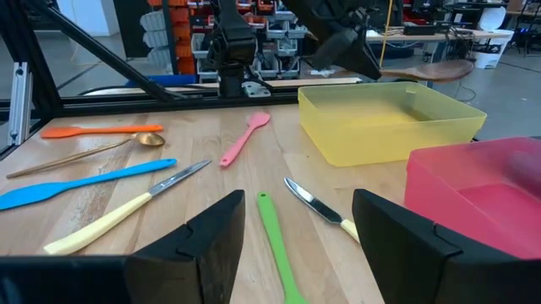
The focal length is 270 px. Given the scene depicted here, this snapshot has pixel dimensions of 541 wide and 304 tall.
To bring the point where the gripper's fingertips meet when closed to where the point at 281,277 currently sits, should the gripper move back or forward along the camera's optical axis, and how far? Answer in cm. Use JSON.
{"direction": "forward", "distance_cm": 13.5}

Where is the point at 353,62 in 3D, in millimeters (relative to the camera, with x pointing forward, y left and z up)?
(404, -120, 134)

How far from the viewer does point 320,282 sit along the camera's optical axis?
9.52 inches

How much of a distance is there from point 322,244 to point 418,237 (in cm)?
22.6

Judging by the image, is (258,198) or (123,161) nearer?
(258,198)

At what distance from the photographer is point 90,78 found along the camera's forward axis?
333.3 cm

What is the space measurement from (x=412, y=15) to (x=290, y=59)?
2.38 m

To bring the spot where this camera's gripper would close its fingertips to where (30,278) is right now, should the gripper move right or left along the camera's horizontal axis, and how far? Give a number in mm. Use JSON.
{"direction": "left", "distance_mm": 42}

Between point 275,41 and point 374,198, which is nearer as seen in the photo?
point 374,198

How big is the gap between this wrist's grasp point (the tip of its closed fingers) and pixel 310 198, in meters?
0.23

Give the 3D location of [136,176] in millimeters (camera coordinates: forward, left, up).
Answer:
(372, 187, -33)

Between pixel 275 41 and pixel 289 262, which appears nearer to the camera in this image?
pixel 289 262

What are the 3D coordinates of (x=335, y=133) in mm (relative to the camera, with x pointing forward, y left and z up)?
(365, -83, 26)

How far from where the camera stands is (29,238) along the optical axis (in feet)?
0.91

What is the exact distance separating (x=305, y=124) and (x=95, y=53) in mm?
406

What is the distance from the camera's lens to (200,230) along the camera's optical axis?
0.227 feet

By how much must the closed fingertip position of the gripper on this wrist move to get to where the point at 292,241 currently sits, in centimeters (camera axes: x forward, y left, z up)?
(17.1, -1.0, -7.4)

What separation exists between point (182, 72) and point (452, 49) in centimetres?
278.0

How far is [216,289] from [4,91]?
3.26m

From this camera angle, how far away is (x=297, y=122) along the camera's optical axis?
0.53 meters

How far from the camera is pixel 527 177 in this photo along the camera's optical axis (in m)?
0.35

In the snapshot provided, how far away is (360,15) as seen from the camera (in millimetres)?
387

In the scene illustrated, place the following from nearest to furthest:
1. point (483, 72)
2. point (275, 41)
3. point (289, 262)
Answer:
1. point (289, 262)
2. point (275, 41)
3. point (483, 72)

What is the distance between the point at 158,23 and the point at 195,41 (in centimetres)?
43.1

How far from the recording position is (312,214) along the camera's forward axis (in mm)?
315

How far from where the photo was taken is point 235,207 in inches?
3.42

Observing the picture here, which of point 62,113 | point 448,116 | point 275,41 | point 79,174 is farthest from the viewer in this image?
point 275,41
